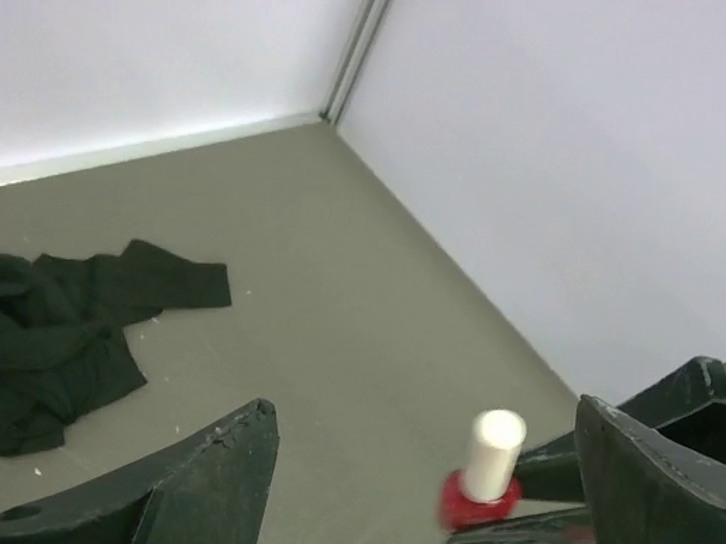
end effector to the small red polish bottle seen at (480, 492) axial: 0.3 inches
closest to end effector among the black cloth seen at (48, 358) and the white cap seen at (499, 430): The white cap
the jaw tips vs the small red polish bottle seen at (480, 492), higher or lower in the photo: Higher
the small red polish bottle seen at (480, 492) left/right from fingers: Right by 0.8 inches
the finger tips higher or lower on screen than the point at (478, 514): Higher
